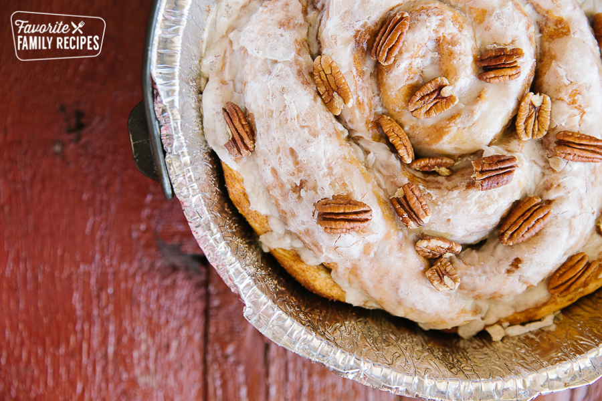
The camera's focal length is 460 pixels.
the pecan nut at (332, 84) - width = 0.5 in
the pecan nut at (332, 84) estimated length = 1.1 in
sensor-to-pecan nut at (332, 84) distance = 8.7 in
